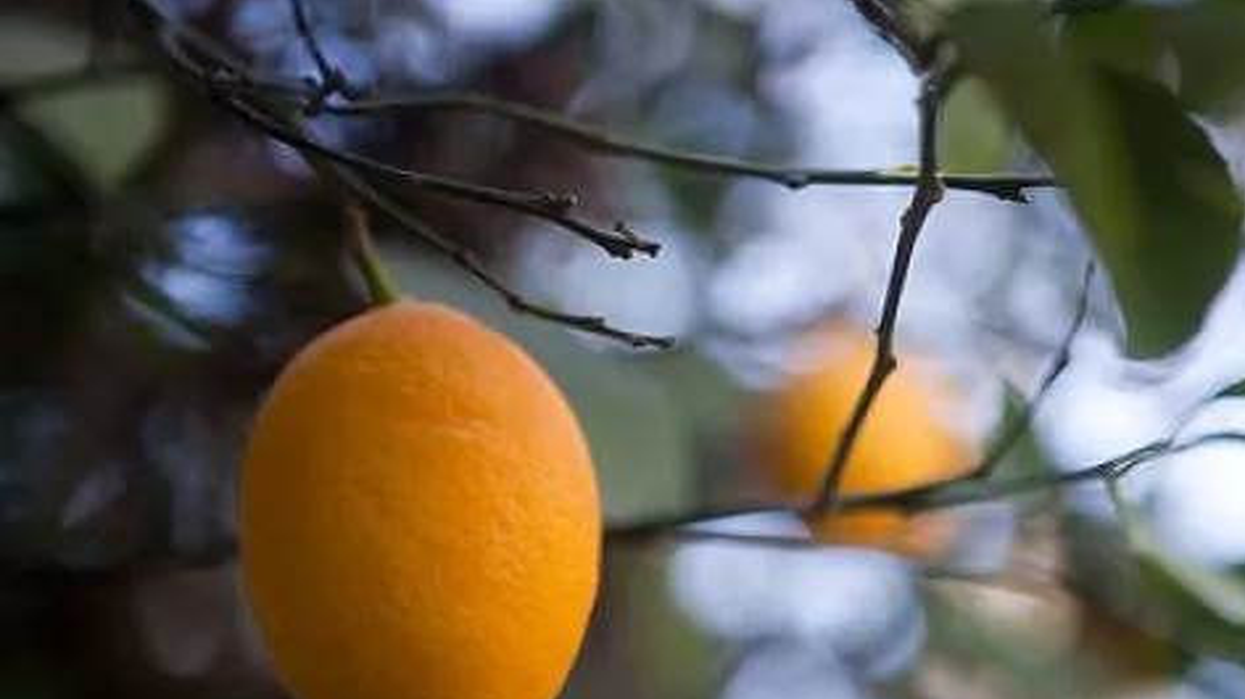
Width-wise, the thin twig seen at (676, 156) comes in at 3 millimeters.
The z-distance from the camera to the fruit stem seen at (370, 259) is 536 millimeters.
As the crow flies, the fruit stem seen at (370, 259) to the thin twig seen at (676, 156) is 59 millimeters.
